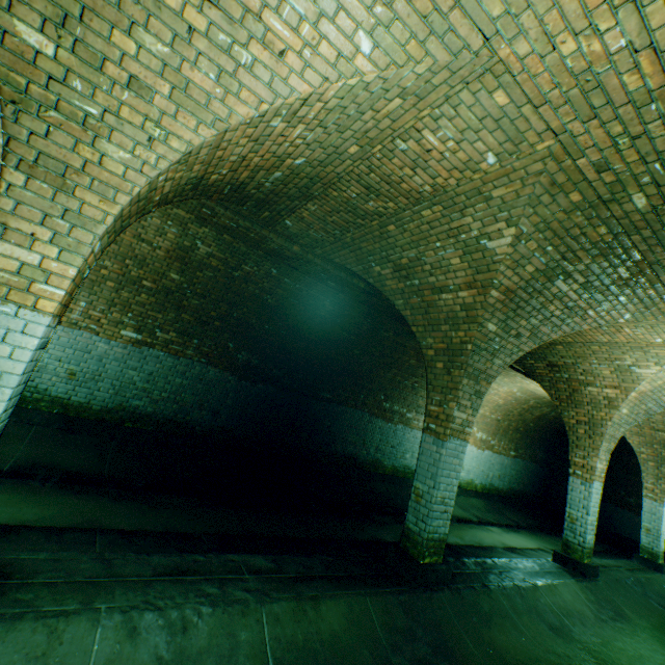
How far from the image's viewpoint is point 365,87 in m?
2.53

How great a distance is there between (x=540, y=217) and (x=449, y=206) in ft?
3.03

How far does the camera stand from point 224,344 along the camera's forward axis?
7.88m

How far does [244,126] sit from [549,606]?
298 inches

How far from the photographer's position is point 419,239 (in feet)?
14.5

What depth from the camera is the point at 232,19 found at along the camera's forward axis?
2139 millimetres

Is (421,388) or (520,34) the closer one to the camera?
(520,34)

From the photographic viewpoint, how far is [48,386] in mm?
6199

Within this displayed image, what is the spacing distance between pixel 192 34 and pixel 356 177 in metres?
2.04

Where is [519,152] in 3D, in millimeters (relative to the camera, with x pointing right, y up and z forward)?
(1631, 1577, 2908)

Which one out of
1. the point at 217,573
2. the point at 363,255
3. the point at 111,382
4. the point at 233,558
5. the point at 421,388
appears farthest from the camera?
the point at 421,388

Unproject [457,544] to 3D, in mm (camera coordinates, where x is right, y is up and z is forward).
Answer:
(2836, -4813, 7531)

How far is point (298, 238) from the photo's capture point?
5758 millimetres

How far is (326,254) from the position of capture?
595 centimetres

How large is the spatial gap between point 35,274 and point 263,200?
290cm

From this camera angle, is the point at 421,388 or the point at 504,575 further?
the point at 421,388

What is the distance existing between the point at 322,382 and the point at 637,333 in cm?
670

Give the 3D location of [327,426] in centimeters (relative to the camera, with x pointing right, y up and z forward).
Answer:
(-13, -267, 944)

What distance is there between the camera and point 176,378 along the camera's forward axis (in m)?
7.36

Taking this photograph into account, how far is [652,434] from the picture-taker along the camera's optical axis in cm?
987

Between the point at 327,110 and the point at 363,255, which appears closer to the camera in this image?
the point at 327,110

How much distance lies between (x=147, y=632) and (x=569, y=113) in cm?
479

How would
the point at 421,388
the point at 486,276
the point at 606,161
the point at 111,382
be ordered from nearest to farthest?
the point at 606,161, the point at 486,276, the point at 111,382, the point at 421,388
